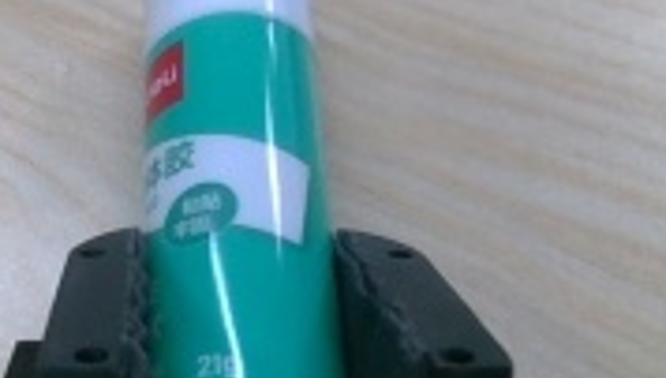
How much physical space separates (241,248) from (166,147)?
0.065ft

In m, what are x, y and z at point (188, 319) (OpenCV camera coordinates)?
(-0.016, 0.015, 0.089)

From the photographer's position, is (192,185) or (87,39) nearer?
(192,185)

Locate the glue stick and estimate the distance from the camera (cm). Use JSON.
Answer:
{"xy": [233, 177], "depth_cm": 9.7}

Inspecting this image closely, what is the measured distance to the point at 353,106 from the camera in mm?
144

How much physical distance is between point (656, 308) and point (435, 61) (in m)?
0.05

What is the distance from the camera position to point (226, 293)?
89 millimetres

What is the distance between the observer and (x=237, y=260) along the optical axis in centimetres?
9.2

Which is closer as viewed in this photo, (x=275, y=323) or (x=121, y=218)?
(x=275, y=323)

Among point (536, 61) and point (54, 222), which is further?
point (536, 61)

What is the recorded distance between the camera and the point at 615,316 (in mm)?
128

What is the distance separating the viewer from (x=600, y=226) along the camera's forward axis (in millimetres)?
136

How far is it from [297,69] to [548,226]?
0.159 ft

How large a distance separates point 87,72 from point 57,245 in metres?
0.04

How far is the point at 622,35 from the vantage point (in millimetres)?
158

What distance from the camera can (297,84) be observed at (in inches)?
4.43

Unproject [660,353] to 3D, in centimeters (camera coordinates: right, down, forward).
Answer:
(4.6, 2.4, 12.6)

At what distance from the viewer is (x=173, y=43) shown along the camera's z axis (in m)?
0.12
